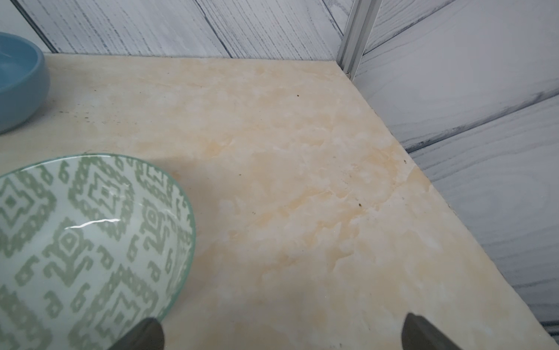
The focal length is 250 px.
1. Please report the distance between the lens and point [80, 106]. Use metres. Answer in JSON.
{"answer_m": 0.250}
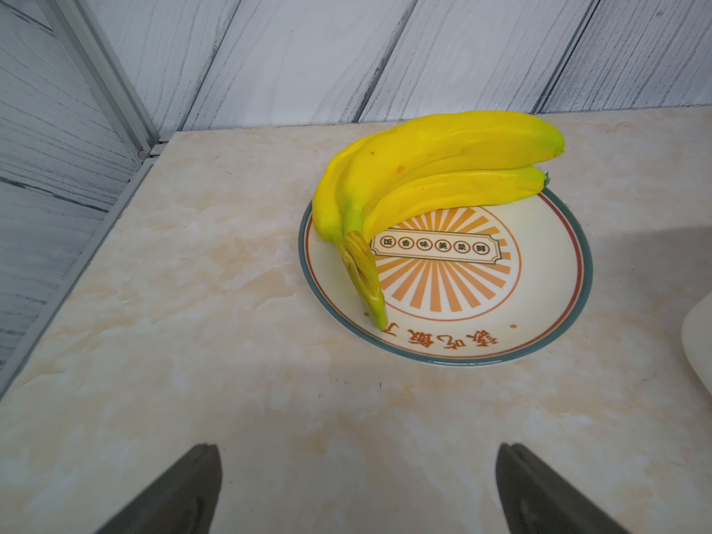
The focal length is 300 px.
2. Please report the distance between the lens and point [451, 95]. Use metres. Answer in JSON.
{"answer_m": 0.382}
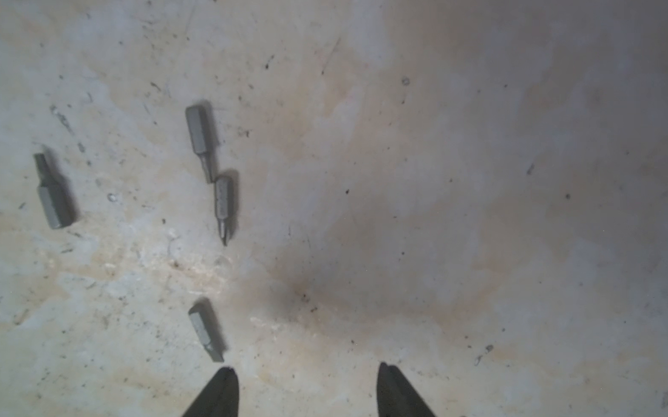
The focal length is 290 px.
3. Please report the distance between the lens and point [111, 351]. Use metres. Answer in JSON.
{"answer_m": 0.111}
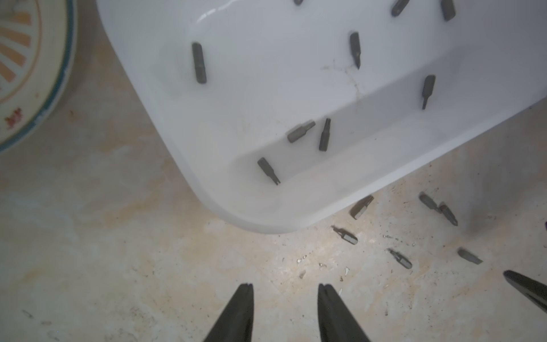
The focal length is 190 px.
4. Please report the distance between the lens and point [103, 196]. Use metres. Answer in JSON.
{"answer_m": 0.154}
